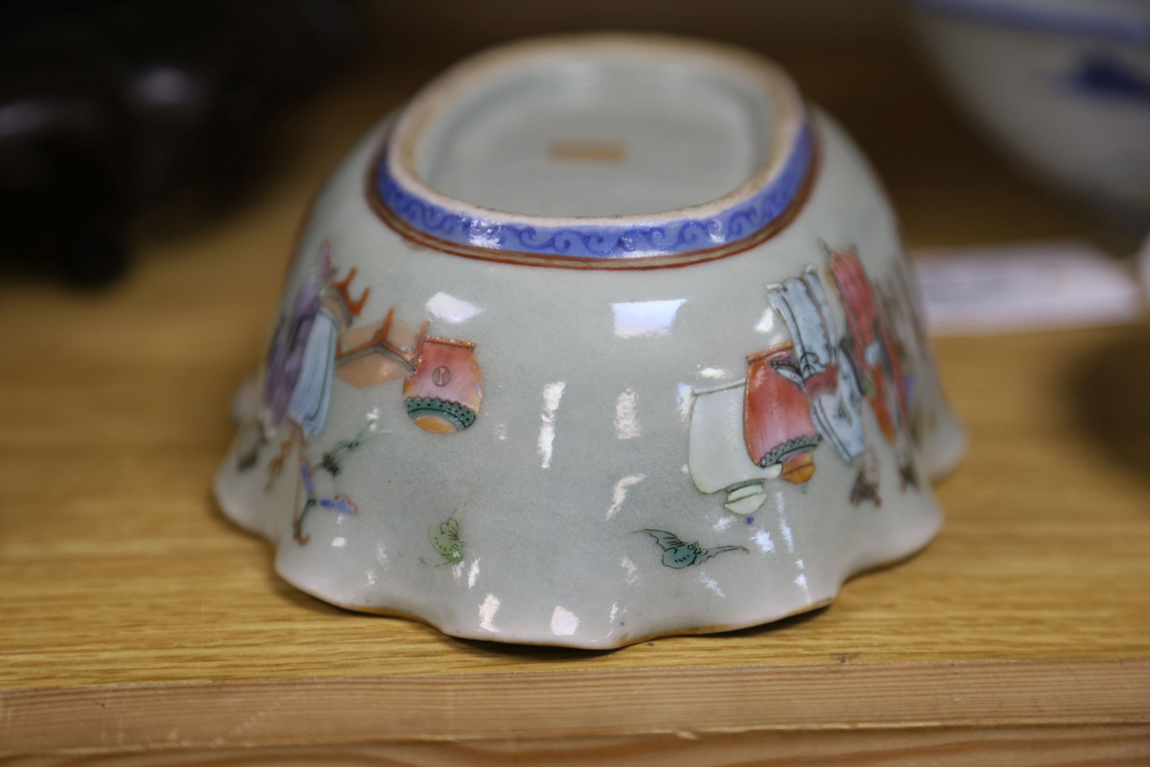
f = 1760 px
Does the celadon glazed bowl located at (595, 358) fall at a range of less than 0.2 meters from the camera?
no
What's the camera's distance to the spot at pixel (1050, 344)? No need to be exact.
47 centimeters
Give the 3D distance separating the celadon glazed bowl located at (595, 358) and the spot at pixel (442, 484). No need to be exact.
4 centimeters
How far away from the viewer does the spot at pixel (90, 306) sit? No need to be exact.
49 centimeters
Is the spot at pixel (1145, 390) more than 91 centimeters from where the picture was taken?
no
